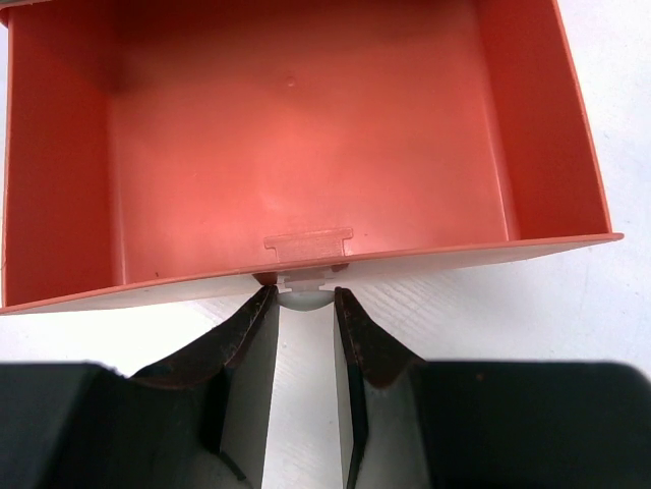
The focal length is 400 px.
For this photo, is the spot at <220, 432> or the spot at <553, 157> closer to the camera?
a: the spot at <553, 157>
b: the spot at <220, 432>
b: the spot at <220, 432>
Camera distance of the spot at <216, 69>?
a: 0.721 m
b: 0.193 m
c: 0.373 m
b: 0.193 m
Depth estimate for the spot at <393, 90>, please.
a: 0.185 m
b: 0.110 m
a: 0.185 m
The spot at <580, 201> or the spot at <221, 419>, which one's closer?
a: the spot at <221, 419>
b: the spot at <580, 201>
a: the spot at <221, 419>
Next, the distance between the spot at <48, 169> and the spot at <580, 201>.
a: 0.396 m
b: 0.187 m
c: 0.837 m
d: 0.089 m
b: 0.187 m
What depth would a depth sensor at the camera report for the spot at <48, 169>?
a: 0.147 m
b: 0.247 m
a: 0.147 m
